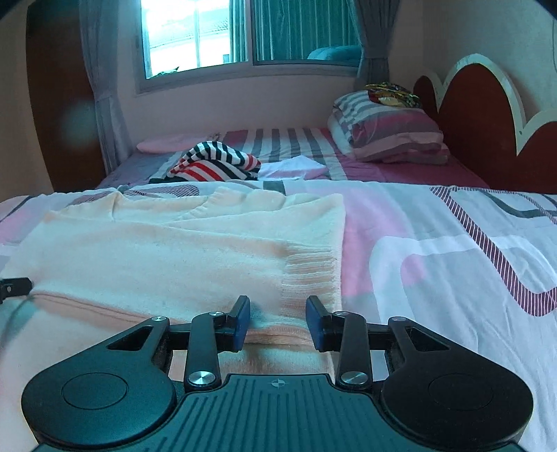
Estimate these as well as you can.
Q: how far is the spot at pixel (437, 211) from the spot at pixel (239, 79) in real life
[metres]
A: 1.62 m
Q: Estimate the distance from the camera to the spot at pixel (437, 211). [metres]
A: 0.26 m
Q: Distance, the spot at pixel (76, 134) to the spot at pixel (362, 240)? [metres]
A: 2.27 m
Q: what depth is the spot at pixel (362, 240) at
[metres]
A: 0.22 m
